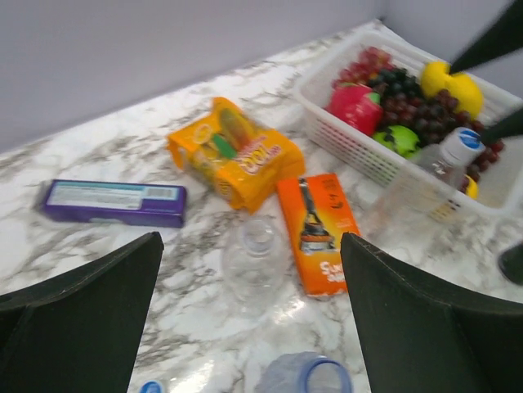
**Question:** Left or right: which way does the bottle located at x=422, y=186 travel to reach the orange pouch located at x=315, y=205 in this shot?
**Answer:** left

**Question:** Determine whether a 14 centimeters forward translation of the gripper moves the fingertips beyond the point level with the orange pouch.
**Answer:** No.

